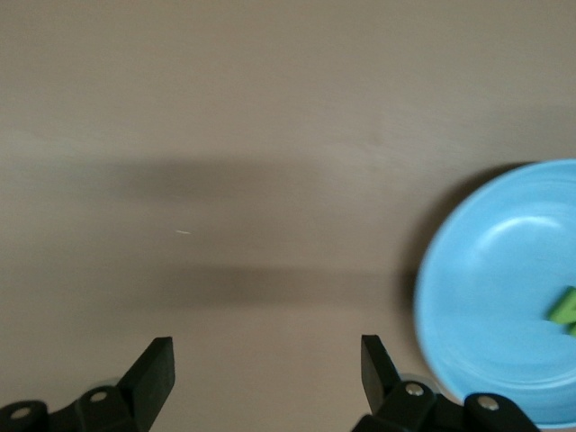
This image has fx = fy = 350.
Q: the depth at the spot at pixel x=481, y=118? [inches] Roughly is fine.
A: 10 in.
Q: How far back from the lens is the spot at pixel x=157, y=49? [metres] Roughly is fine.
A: 0.25 m.
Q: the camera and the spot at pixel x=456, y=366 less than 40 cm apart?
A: Yes.
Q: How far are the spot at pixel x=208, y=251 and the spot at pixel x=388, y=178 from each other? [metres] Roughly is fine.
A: 0.15 m.
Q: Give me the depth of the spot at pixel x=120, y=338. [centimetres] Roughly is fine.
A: 28 cm.
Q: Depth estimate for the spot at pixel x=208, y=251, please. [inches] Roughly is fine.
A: 11 in.
